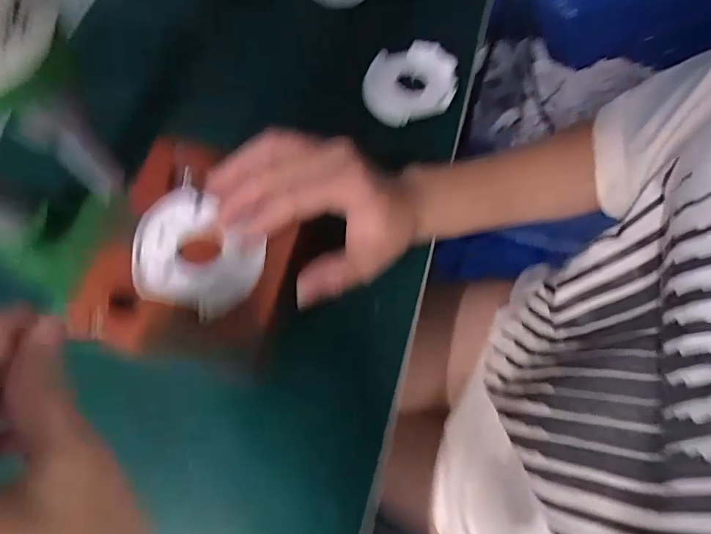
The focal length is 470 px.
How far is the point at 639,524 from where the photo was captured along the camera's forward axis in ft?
0.93

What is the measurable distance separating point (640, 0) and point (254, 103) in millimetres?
754

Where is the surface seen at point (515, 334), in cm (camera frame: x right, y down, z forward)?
(14.5, 6.1, 42.4)

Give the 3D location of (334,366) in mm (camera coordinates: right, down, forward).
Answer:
(-15, 73, 343)

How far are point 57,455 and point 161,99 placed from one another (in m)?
0.42

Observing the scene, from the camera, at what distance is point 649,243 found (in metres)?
0.34

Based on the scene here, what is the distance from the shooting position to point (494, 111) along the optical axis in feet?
2.69

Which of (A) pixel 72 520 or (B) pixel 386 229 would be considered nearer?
(A) pixel 72 520

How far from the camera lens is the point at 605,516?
0.30 metres

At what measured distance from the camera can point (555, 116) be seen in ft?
2.74

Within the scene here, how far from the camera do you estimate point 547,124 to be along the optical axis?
834mm

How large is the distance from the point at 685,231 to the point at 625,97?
0.15m

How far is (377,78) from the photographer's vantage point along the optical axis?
370 millimetres

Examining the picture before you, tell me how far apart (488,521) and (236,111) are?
17.89 inches

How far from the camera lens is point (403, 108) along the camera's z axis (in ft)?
1.19

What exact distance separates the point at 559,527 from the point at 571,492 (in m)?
0.03

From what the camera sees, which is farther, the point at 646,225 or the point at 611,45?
the point at 611,45

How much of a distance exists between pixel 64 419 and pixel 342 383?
0.736ft

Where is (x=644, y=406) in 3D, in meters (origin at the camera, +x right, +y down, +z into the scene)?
(0.193, 0.093, 0.312)

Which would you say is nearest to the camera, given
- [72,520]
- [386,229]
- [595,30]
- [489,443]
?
[72,520]

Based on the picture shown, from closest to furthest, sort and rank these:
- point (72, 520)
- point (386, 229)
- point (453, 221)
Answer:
point (72, 520) < point (386, 229) < point (453, 221)

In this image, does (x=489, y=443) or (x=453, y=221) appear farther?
(x=489, y=443)

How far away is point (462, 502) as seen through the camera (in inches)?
16.02
